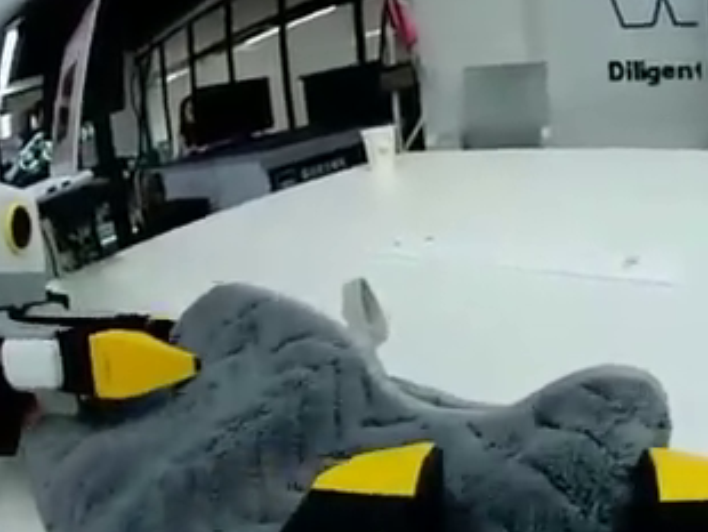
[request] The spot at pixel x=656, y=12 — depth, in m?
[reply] 1.846
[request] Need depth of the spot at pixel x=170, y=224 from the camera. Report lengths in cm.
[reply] 255.4
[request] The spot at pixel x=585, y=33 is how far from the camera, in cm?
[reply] 214.2
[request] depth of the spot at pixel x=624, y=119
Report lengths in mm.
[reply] 2185
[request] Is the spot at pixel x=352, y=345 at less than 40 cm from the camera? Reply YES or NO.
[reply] YES
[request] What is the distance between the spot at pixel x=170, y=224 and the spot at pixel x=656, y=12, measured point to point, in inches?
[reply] 110.8
